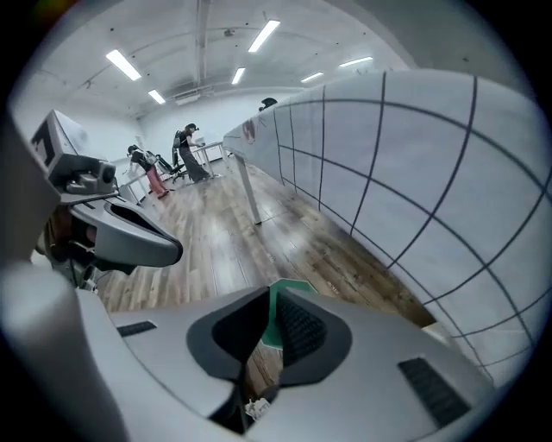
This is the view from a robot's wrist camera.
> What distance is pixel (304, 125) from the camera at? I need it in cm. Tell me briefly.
Estimated at 15.2 cm.
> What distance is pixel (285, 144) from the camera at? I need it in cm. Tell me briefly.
Estimated at 21.0 cm.
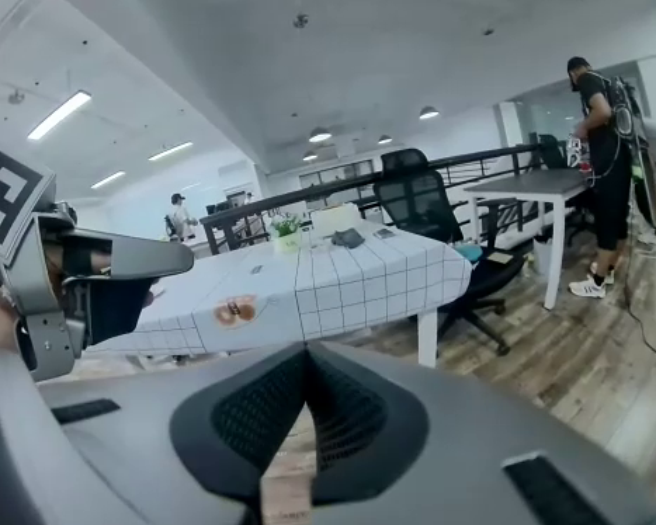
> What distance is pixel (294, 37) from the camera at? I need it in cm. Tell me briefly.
Estimated at 190.4 cm.
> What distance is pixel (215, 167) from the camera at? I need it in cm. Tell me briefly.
Estimated at 463.2 cm.
